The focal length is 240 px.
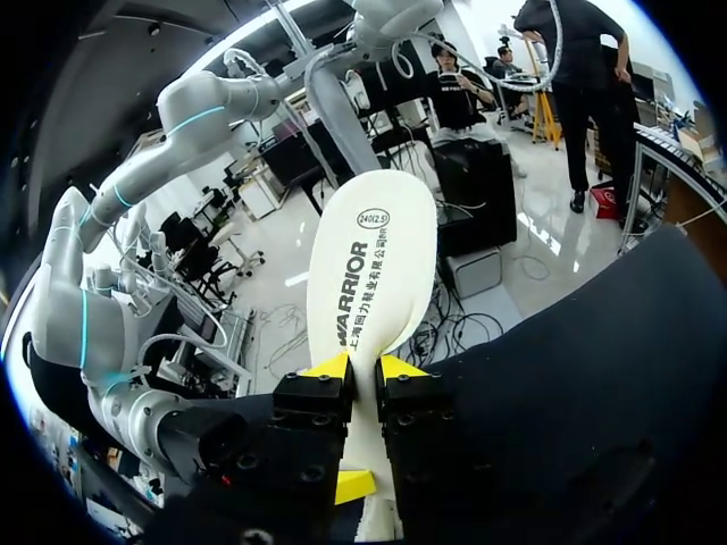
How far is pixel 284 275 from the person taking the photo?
2.099m

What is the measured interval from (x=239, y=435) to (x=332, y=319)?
0.140 meters

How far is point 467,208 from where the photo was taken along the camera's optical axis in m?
1.132

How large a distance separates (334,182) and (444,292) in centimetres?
70.3

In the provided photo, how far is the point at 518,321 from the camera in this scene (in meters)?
0.874

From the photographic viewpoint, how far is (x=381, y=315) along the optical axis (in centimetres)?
12.5

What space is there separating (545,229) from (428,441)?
171.2 centimetres

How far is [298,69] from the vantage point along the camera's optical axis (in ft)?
1.801

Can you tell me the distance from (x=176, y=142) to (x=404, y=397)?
45.7 cm

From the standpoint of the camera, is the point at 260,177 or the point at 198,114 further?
the point at 260,177

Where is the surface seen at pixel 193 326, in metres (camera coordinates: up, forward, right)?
(-0.440, 1.401, -1.268)

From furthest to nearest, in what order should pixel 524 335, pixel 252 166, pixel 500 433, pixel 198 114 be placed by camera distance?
1. pixel 252 166
2. pixel 198 114
3. pixel 524 335
4. pixel 500 433

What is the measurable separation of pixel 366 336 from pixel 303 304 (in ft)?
5.397

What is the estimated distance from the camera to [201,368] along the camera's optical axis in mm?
1407

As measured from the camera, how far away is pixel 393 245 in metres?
0.134

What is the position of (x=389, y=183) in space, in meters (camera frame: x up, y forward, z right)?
(0.053, 0.145, 0.015)

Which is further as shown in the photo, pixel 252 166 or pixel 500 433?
pixel 252 166

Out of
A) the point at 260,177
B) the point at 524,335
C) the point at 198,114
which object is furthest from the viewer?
the point at 260,177

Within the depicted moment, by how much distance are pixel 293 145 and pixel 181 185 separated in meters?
5.309

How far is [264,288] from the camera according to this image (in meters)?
2.072

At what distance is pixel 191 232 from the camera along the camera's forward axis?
202.4cm

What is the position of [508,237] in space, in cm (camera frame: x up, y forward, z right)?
(17.6, 127.2, 86.7)

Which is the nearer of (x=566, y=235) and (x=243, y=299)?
(x=566, y=235)
